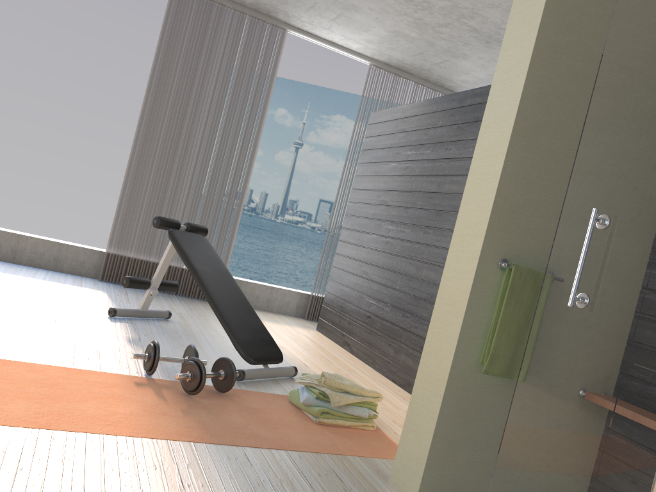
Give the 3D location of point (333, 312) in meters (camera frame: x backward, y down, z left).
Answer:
(-5.18, 0.60, -0.05)

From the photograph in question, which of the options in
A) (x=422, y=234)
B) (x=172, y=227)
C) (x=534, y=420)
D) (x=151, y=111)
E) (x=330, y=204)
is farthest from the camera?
(x=330, y=204)

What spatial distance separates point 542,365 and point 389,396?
6.48 ft

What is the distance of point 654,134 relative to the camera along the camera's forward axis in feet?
5.23

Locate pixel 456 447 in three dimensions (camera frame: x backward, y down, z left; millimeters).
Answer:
(-2176, 772, -492)

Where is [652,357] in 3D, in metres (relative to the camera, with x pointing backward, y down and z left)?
(-1.45, 0.29, -0.83)

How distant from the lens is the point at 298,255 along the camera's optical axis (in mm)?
35041

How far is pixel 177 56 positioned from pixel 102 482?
423cm

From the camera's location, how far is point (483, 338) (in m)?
2.17

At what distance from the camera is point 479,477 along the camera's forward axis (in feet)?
7.34

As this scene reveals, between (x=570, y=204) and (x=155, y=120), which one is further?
(x=155, y=120)

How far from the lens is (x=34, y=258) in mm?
4930

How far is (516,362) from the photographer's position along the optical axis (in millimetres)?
2164

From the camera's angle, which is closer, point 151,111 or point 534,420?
point 534,420

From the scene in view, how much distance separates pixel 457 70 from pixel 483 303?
3916mm

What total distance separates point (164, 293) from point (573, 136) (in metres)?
4.05

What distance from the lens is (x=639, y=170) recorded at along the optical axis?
1610 mm

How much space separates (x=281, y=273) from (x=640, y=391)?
33920mm

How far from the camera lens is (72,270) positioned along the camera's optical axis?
506cm

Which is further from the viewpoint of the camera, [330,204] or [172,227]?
[330,204]

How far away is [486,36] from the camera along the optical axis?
4571mm

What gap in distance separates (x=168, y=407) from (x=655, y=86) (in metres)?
2.17

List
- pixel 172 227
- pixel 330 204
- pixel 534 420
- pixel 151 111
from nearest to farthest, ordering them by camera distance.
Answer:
pixel 534 420, pixel 172 227, pixel 151 111, pixel 330 204
